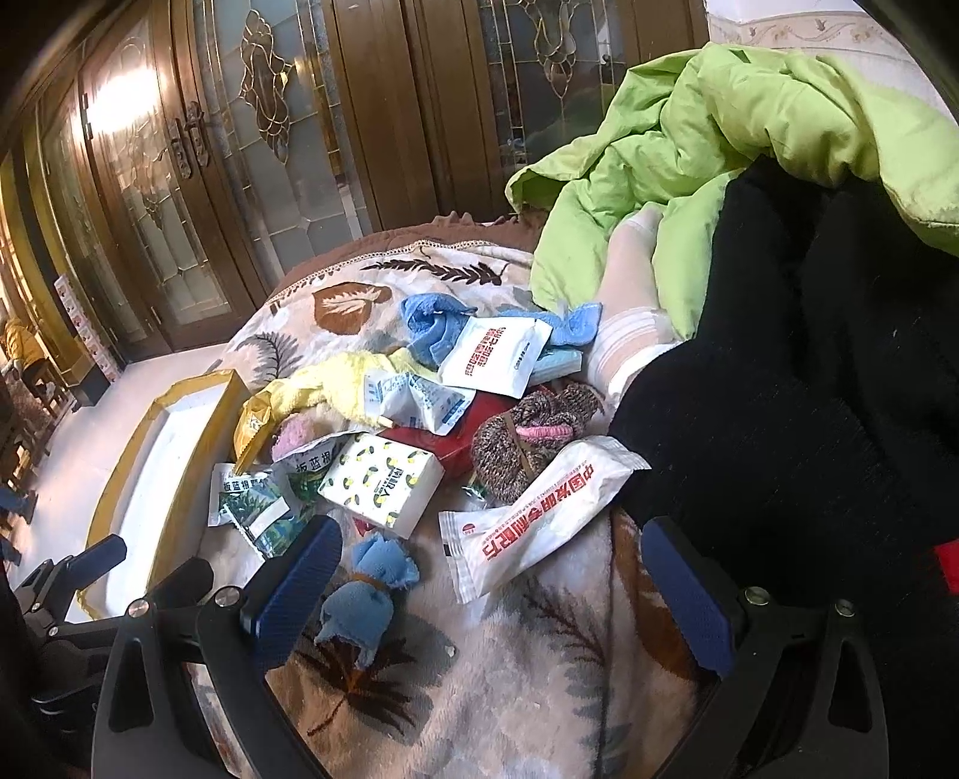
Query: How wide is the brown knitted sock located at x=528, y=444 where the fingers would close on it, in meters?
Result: ~0.040 m
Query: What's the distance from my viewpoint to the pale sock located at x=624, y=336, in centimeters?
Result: ~28.4 cm
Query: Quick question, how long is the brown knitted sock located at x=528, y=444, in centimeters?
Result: ~9.0 cm
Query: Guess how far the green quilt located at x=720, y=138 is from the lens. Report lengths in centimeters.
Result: ~25.0 cm
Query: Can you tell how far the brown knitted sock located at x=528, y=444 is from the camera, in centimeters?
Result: ~21.9 cm
